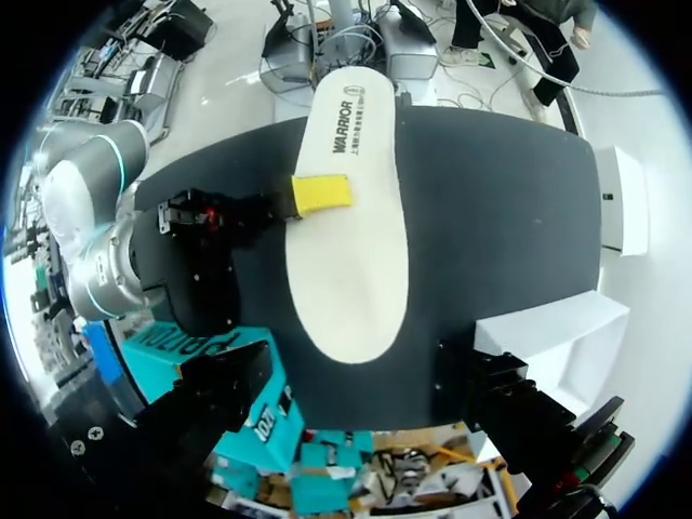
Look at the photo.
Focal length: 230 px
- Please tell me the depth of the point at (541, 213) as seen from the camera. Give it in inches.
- 12.3 in.
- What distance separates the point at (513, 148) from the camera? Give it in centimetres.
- 29.6 cm.
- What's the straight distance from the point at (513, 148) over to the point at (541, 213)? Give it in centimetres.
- 13.1 cm.
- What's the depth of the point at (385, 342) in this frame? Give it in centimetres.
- 15.6 cm.
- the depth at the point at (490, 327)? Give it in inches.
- 13.2 in.
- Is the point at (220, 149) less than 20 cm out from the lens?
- No.
